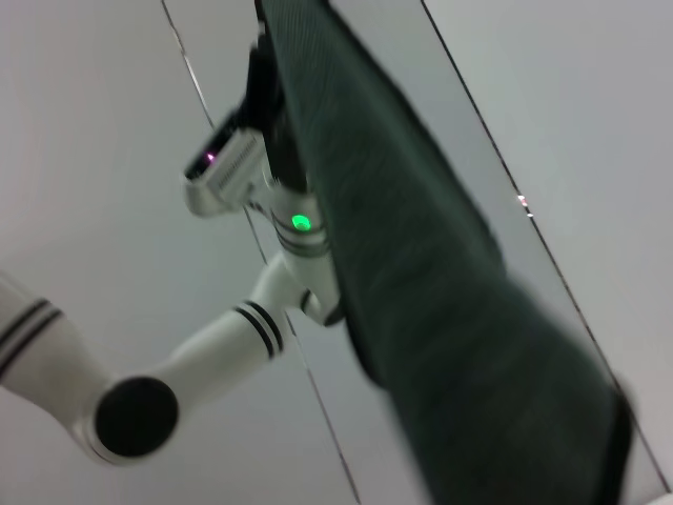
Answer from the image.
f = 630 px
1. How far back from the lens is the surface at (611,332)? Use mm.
Roughly 863 mm.
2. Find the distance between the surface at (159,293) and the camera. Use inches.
Roughly 32.9 in.
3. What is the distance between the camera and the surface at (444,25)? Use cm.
Roughly 97.7 cm.
